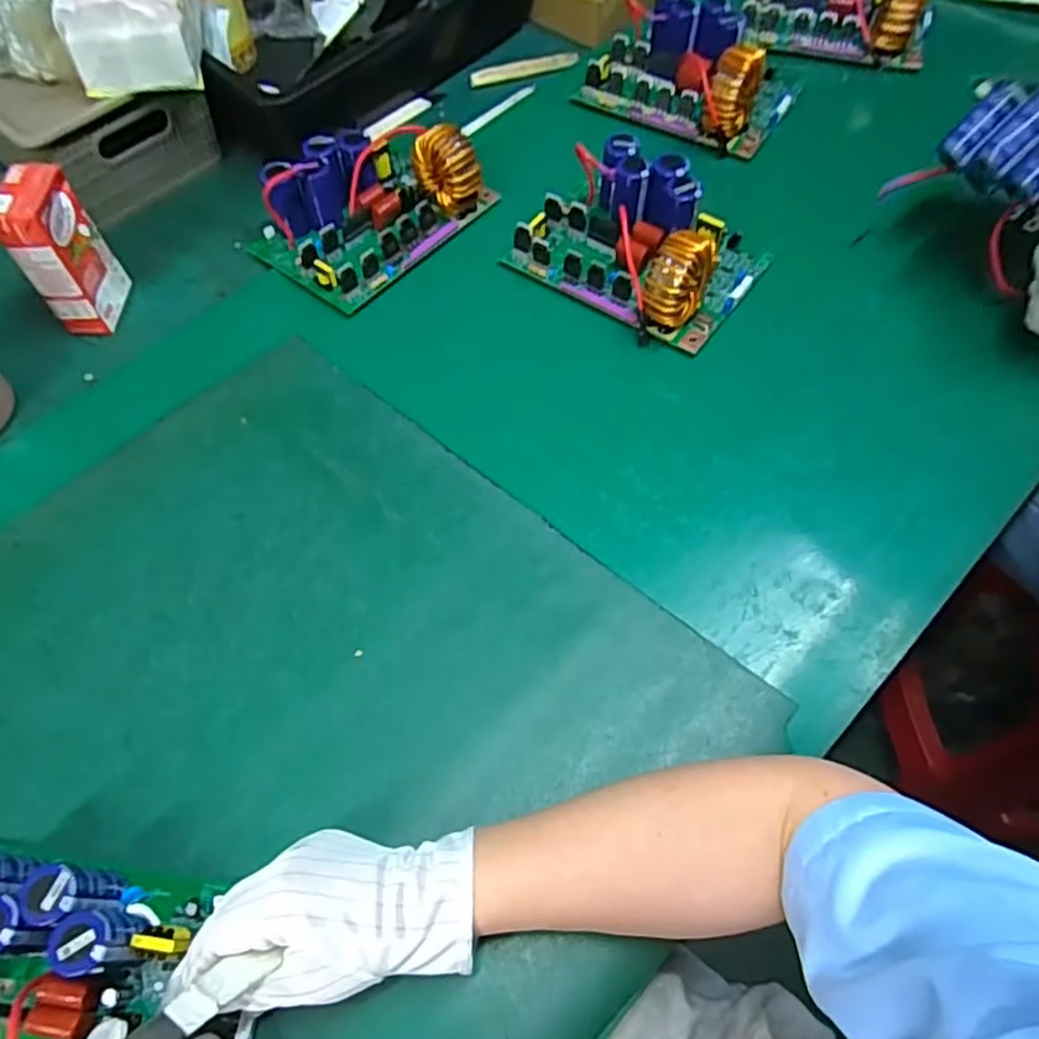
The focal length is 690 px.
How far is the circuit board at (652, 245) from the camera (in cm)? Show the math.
Edge pixels: (548, 193), (742, 299)
Real size: about 18.4 cm
Size in the image = sqrt((742 - 548)^2 + (299 - 193)^2) = 221 px
Distance from the camera = focal length * real size / size in the image = 690 * 18.4 / 221 = 57.4 cm
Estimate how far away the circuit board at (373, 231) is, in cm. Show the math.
Edge pixels: (273, 269), (457, 126)
Real size: about 20.6 cm
Size in the image = sqrt((457 - 273)^2 + (269 - 126)^2) = 233 px
Distance from the camera = focal length * real size / size in the image = 690 * 20.6 / 233 = 61.0 cm
